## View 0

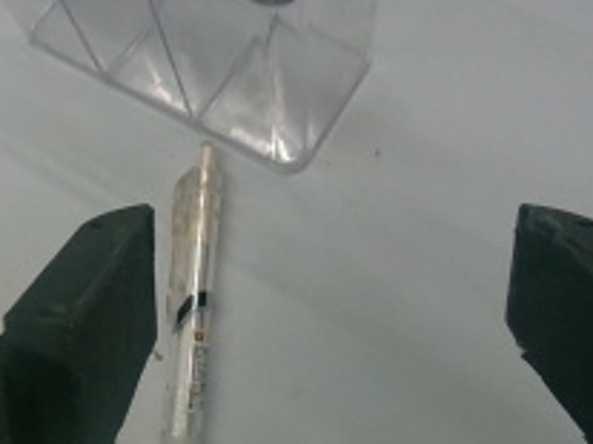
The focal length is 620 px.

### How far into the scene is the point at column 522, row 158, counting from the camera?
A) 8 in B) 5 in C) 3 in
A) 8 in

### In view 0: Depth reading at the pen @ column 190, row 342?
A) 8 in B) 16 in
A) 8 in

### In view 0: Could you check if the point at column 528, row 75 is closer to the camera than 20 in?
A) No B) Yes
B) Yes

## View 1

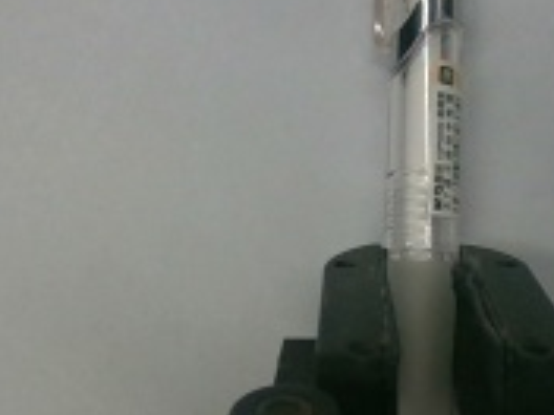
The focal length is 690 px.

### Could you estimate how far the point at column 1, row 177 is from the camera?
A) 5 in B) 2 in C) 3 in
A) 5 in

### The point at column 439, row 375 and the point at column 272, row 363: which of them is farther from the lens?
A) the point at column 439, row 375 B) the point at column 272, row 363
B) the point at column 272, row 363

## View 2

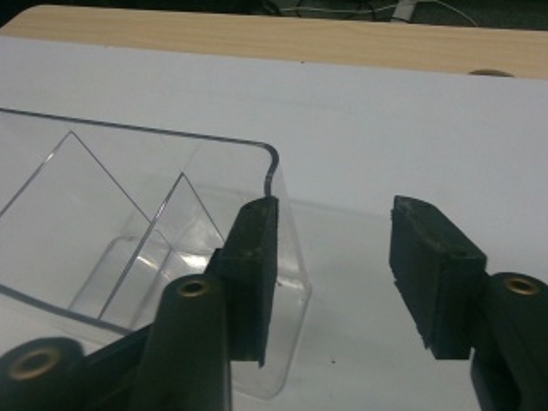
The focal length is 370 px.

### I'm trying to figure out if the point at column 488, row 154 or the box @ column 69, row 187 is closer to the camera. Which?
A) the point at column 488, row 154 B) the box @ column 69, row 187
B) the box @ column 69, row 187

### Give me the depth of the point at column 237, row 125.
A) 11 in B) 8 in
A) 11 in

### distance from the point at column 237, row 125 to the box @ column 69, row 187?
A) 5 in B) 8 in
A) 5 in

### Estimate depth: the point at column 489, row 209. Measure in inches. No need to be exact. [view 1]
4 in

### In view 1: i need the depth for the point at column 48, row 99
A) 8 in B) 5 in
B) 5 in

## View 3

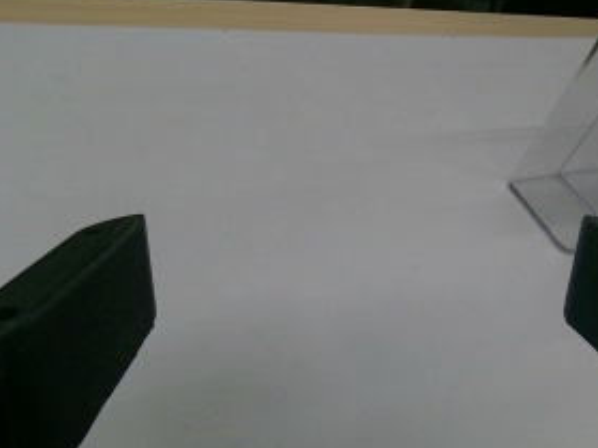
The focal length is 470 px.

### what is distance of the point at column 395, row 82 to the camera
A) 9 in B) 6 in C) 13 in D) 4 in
C) 13 in

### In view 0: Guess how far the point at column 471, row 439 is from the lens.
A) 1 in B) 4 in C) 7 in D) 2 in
C) 7 in

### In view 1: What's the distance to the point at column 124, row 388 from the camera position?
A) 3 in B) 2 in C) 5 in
C) 5 in

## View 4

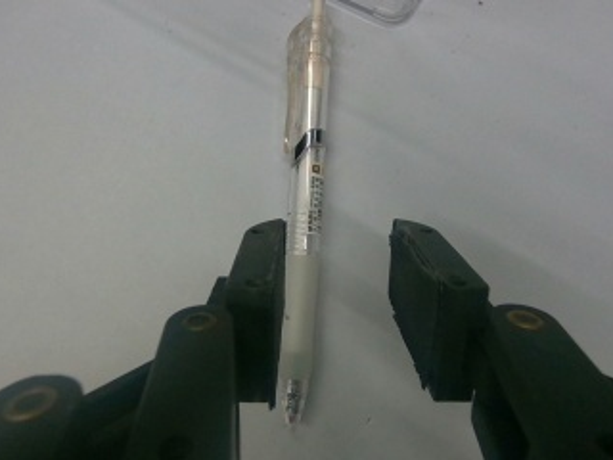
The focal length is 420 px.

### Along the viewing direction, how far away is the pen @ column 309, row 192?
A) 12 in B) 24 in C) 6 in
C) 6 in

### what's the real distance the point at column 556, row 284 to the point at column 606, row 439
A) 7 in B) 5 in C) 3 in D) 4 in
D) 4 in

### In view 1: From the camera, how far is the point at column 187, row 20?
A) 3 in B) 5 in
B) 5 in

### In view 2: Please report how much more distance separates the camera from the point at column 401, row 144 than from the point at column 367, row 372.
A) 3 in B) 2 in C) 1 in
A) 3 in

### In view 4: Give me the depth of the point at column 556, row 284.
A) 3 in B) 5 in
B) 5 in

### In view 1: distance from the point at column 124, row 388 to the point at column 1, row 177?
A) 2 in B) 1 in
A) 2 in

